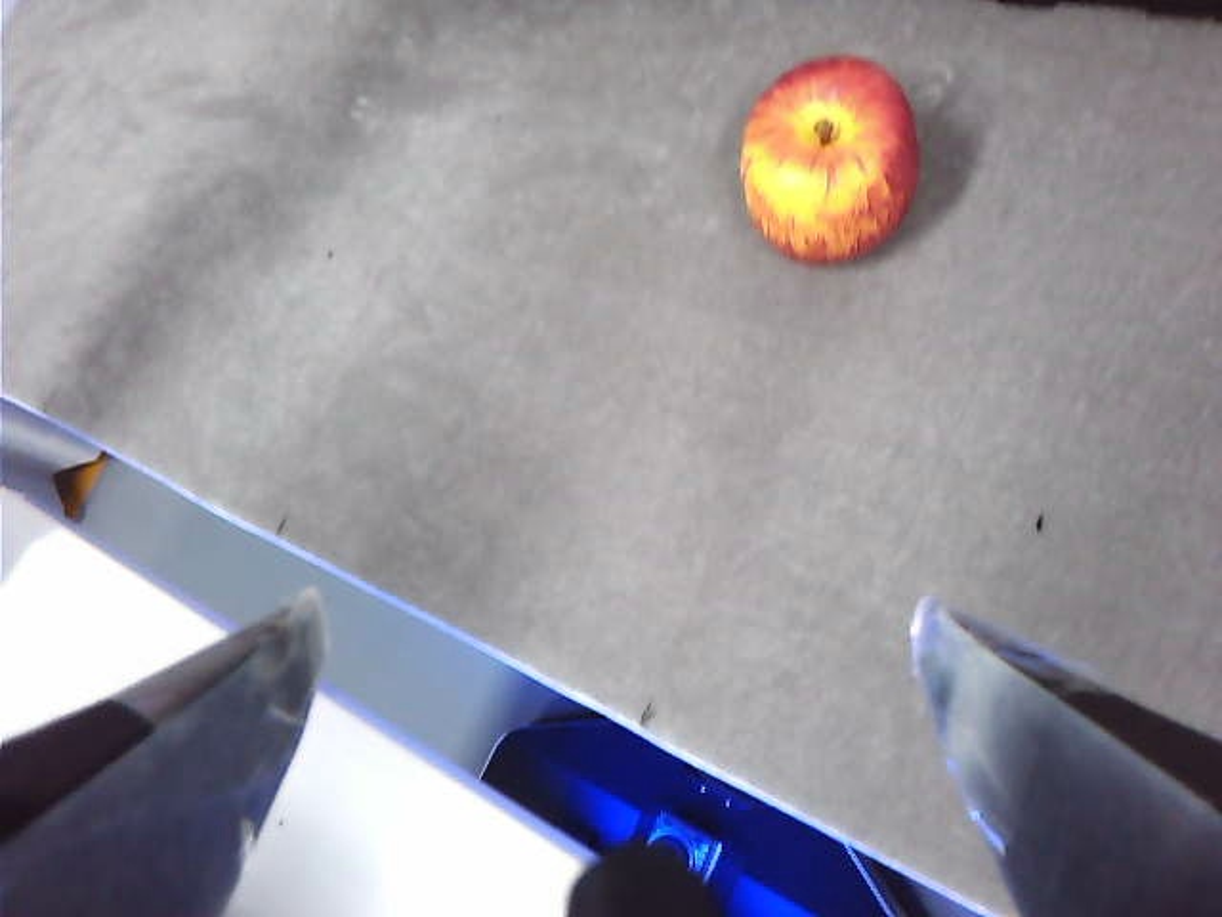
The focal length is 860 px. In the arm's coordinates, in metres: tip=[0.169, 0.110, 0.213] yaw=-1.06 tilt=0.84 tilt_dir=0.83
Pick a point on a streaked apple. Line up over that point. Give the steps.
Streaked apple: pixel (831, 157)
Where the gripper would land: (810, 748)
Gap right in the image: about 0.035 m
Gap up in the image: about 0.201 m
Image right, in the arm's axes = (cos(yaw), sin(yaw)) = (cos(-1.06), sin(-1.06)) = (0.489, -0.872)
Image up, in the arm's axes = (-sin(yaw), cos(yaw)) = (0.872, 0.489)
Move = gap right * image right + gap up * image up = 0.035 * (0.489, -0.872) + 0.201 * (0.872, 0.489) = (0.192, 0.068) m
Goal = tip + move = (0.169, 0.110) + (0.192, 0.068) = (0.361, 0.178) m
Distance to move = sqrt(0.192^2 + 0.068^2) = 0.204 m
Already lined up (within 0.02 m)? 0.204 >= 0.02, so no
